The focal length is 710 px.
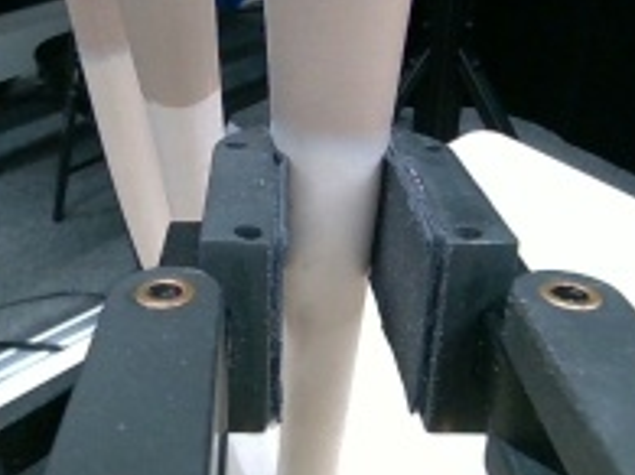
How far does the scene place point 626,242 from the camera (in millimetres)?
552

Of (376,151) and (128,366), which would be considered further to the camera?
(376,151)

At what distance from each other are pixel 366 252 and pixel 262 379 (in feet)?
0.111

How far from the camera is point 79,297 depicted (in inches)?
55.11

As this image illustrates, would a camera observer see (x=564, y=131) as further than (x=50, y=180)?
No

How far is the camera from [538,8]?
54.89 inches

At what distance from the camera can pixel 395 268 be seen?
3.86 inches

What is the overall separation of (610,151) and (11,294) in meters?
1.236

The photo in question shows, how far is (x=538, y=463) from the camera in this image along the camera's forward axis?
7.9cm

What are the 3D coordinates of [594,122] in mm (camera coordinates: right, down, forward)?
(552, -234, 1432)

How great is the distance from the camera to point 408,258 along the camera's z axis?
0.091 metres

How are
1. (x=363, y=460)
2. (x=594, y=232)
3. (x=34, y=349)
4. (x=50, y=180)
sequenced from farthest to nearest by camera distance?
(x=50, y=180)
(x=34, y=349)
(x=594, y=232)
(x=363, y=460)

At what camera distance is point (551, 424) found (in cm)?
6.8

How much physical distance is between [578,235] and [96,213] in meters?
1.261

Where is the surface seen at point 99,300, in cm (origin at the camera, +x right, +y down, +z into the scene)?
(-43.3, 12.5, 139.0)

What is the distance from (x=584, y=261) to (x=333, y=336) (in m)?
0.457

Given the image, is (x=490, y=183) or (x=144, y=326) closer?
(x=144, y=326)

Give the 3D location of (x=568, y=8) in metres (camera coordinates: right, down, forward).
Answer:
(0.478, -0.441, 1.350)

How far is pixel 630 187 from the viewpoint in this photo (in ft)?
4.749

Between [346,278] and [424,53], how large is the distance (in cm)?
150.6

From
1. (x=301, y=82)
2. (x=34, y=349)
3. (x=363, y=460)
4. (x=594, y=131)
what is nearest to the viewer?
(x=301, y=82)

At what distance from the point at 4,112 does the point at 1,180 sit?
0.348m

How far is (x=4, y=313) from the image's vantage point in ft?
4.466
